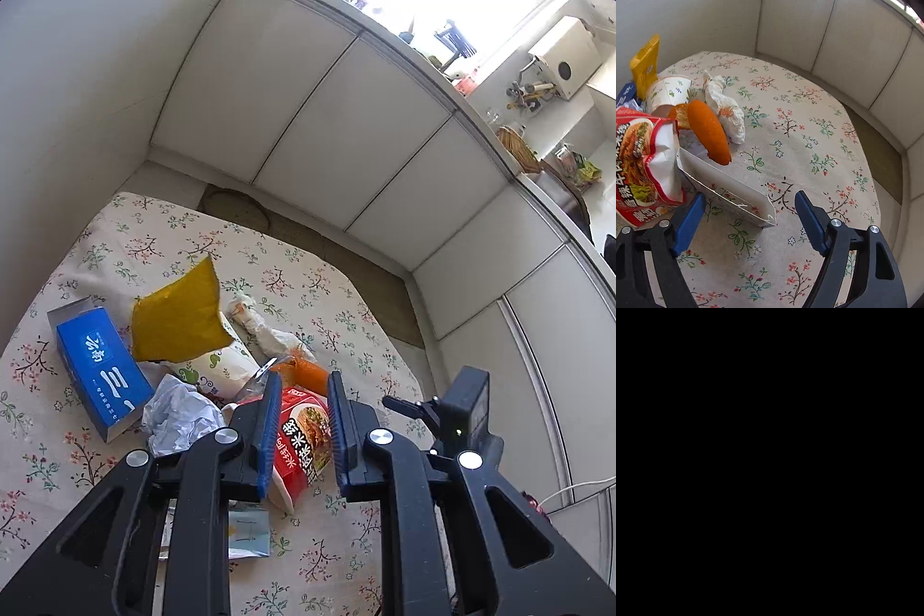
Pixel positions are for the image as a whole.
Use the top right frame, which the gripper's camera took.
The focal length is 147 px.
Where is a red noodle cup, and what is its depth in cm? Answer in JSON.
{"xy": [635, 161], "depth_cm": 9.4}
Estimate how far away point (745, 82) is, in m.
0.255
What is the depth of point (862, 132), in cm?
61.9
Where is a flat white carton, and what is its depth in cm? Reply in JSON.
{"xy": [727, 187], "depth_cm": 11.5}
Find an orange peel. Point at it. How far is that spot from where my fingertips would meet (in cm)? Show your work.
Where the fingertips would meet: at (751, 197), depth ≈ 12.9 cm
Orange peel: at (708, 130), depth ≈ 12.9 cm
Forward = object depth - fingertip depth = 12.9 - 12.9 = 0.0 cm
Right of the fingertips ≈ -3.9 cm
Down from the fingertips ≈ -6.0 cm
Distance = √(forward² + right² + down²) = √(0.0² + (-3.9)² + (-6.0)²) = 7.2 cm
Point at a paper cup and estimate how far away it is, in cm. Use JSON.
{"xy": [668, 92], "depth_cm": 16.6}
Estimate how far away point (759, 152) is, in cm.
18.8
